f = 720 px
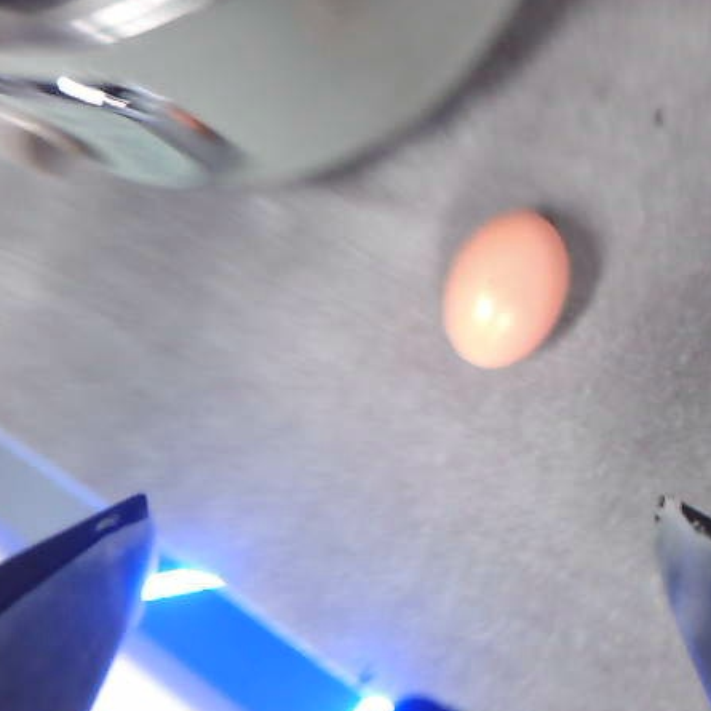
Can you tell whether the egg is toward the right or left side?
right
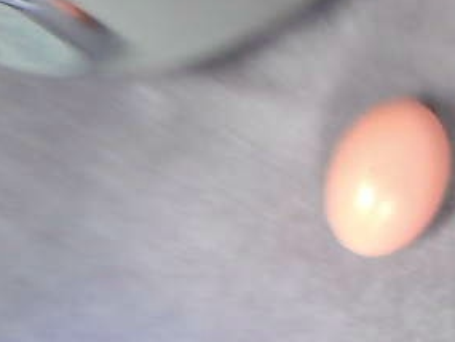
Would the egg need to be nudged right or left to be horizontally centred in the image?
left
